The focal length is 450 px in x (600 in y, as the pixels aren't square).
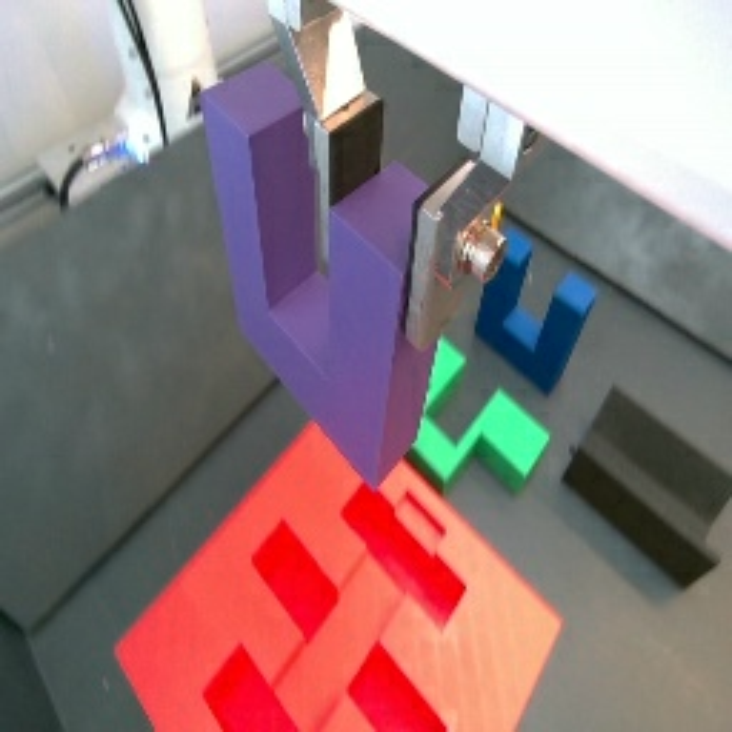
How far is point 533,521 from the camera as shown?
418mm

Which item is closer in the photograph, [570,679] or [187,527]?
[570,679]

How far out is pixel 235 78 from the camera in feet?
0.596

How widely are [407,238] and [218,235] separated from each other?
354 mm

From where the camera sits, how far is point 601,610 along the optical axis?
0.380m

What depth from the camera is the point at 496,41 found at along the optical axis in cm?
7.1

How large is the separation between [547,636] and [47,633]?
0.401 metres

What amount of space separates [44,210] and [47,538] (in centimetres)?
51.5

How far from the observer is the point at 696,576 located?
370 mm

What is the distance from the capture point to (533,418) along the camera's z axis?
0.472 metres

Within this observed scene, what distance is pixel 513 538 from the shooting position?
16.14 inches

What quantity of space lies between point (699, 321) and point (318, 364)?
517 millimetres

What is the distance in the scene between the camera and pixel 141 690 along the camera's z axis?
30.3cm

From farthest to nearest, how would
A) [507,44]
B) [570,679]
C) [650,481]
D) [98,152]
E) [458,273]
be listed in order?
[98,152]
[650,481]
[570,679]
[458,273]
[507,44]

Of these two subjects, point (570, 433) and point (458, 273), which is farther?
point (570, 433)

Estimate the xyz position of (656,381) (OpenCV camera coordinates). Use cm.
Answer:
(33.3, 1.0, 49.4)

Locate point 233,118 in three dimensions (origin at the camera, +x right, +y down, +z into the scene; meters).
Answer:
(-0.047, -0.071, 0.168)

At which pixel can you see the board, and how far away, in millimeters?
(333, 587), 367 millimeters
